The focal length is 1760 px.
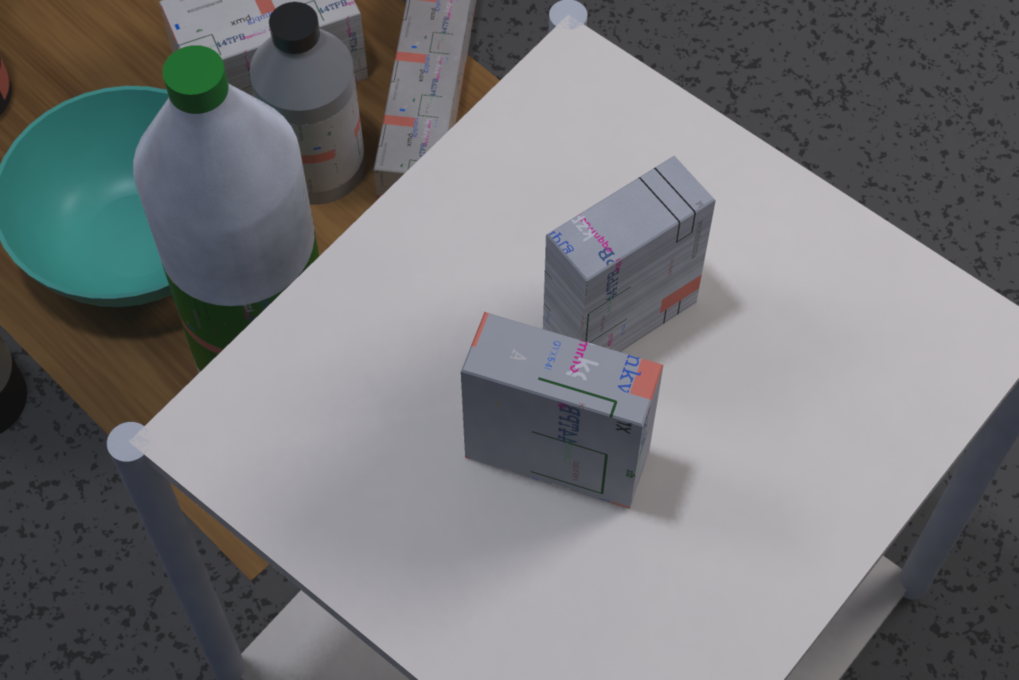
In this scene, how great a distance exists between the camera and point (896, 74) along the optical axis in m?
1.25

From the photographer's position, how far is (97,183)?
119.1 centimetres

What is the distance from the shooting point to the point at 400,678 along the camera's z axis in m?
1.02

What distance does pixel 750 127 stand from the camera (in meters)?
1.23

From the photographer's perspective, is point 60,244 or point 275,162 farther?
point 60,244

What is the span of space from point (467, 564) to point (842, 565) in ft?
0.51

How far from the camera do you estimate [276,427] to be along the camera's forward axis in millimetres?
761

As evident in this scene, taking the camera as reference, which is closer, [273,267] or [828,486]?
[828,486]

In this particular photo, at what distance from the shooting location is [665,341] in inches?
30.77

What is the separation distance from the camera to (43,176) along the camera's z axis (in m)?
1.17

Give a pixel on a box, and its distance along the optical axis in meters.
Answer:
[558, 408], 0.683 meters

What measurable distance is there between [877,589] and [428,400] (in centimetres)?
40.1

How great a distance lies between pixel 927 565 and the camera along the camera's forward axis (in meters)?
1.01

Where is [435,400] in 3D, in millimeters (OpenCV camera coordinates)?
(-32, 26, 768)

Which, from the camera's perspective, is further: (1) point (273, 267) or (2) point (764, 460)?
(1) point (273, 267)

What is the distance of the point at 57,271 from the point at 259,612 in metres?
0.27

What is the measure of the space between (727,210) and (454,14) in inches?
18.32

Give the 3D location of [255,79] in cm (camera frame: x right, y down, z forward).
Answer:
(-15.9, -16.3, 110.6)
